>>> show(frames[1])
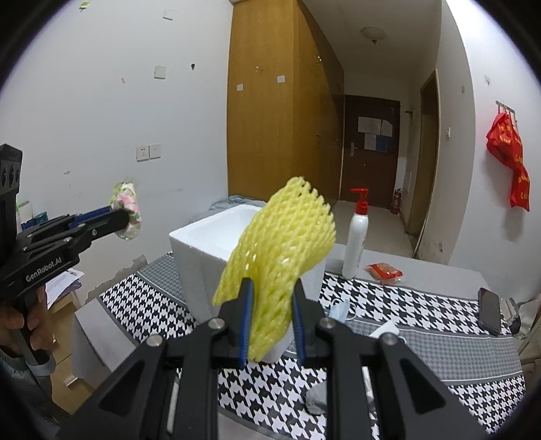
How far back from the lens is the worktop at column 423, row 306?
Estimated at 32.7 cm.
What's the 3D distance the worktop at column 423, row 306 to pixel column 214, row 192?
I get 160.6 cm.
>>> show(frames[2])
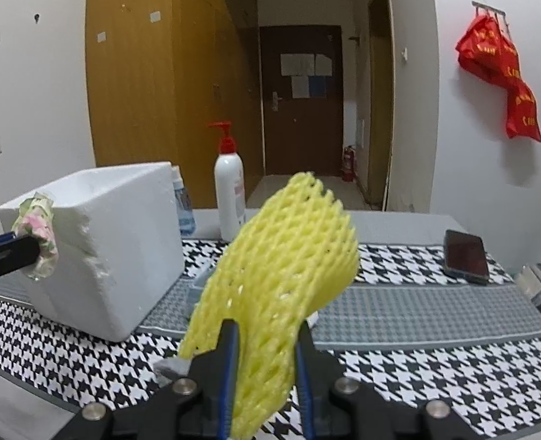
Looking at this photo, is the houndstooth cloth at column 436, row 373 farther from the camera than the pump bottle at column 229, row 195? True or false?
False
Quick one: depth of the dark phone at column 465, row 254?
About 41.9 cm.
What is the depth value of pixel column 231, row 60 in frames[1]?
Looks like 129.9 cm.
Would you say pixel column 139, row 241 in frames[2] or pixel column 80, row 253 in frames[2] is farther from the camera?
Pixel column 139, row 241 in frames[2] is farther.
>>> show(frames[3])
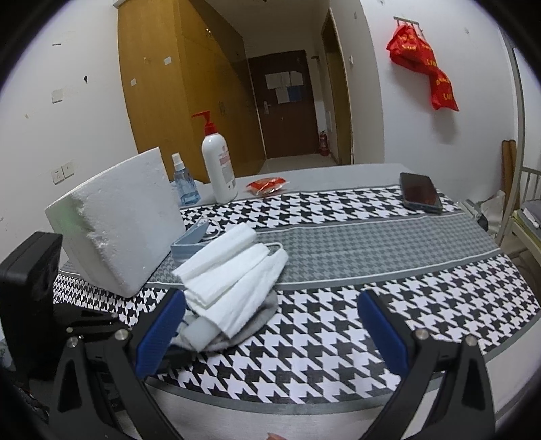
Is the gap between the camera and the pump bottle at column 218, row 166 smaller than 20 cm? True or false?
False
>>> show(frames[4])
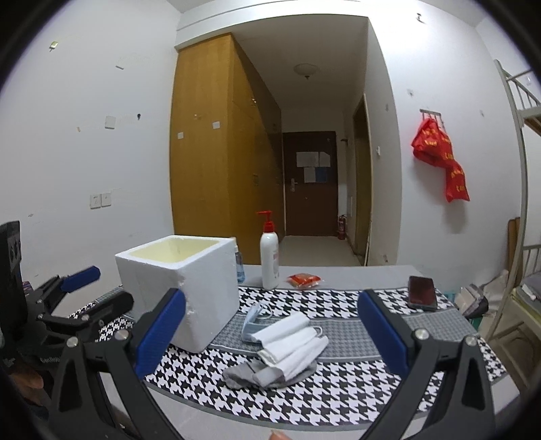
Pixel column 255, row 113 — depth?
Its depth is about 212.1 cm.
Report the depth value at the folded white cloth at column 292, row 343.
28.3 cm.
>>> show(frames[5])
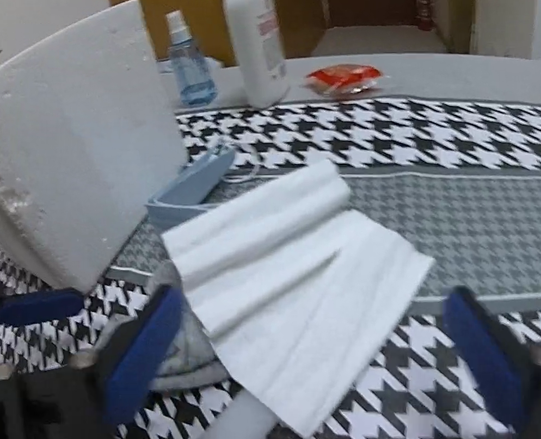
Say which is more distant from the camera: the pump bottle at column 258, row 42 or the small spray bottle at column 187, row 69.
It would be the small spray bottle.
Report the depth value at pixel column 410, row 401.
Roughly 12.6 cm from the viewpoint.
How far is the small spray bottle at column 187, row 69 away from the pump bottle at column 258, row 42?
Looks like 12.0 cm.
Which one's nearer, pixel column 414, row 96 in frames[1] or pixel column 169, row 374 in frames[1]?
I'd say pixel column 169, row 374 in frames[1].
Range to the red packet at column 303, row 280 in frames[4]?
It's 52.6 cm away.
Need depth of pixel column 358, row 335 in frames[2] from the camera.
Approximately 29.6 cm.
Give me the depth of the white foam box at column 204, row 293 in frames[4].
The depth is 31.0 cm.
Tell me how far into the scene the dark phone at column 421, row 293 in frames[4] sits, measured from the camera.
I'd say 39.6 cm.
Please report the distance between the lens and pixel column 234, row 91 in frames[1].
The depth is 141.6 cm.
